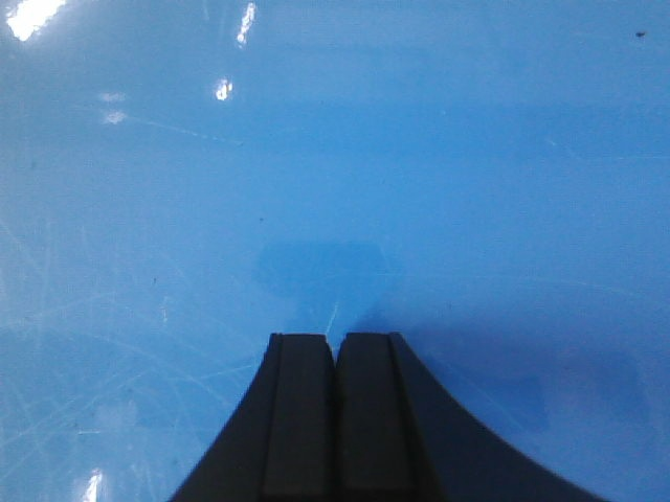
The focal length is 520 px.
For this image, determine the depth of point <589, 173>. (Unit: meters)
0.144
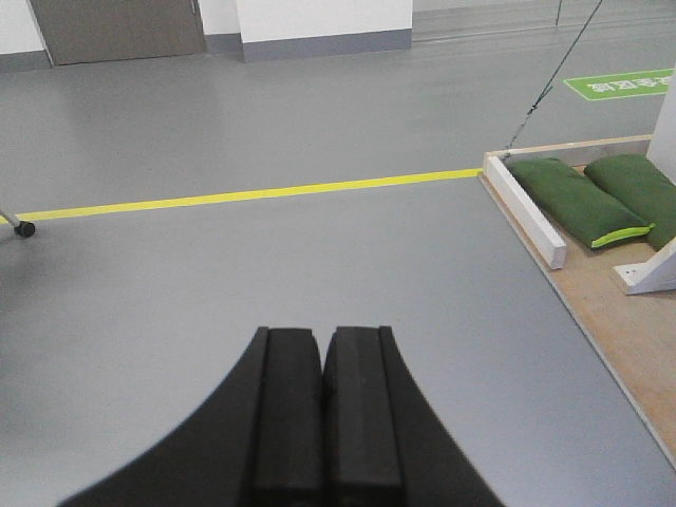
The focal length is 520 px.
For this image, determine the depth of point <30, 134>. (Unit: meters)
2.415
